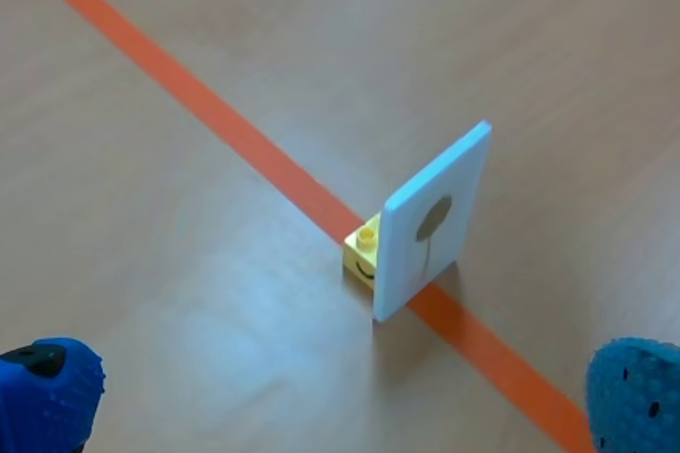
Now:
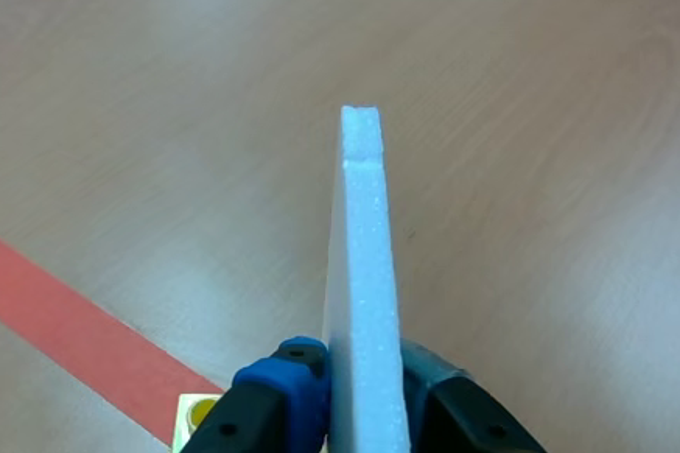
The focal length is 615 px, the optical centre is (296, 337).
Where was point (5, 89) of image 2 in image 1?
[269, 41]
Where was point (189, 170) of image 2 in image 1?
[374, 110]
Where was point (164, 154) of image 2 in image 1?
[361, 98]
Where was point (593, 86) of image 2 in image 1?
[638, 93]
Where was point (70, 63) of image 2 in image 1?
[308, 28]
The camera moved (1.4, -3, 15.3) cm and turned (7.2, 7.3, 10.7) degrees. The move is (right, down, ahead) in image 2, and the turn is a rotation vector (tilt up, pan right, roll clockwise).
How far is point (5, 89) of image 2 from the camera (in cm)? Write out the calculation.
Same point in image 1: (269, 41)
Lens distortion: small
With the camera's turn undone = (269, 41) rotated by (-7.2, -7.3, -10.7) degrees = (147, 143)
Shift in x = 147 - 5 = 142 px
Pixels from centre = 147 - 296 = -149 px
Depth = (focal length · move right - pixels from centre · move ahead) / shift = (615 · 1.4 - (-149) · 15.3) / 142 = (861 - (-2279.7)) / 142 = 3140.7 / 142 = 22.1 cm
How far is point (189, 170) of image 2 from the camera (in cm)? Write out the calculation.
Same point in image 1: (374, 110)
Lens distortion: small
With the camera's turn undone = (374, 110) rotated by (-7.2, -7.3, -10.7) degrees = (260, 192)
Shift in x = 260 - 189 = 71 px
Pixels from centre = 260 - 296 = -36 px
Depth = (focal length · move right - pixels from centre · move ahead) / shift = (615 · 1.4 - (-36) · 15.3) / 71 = (861 - (-550.8)) / 71 = 1411.8 / 71 = 19.9 cm
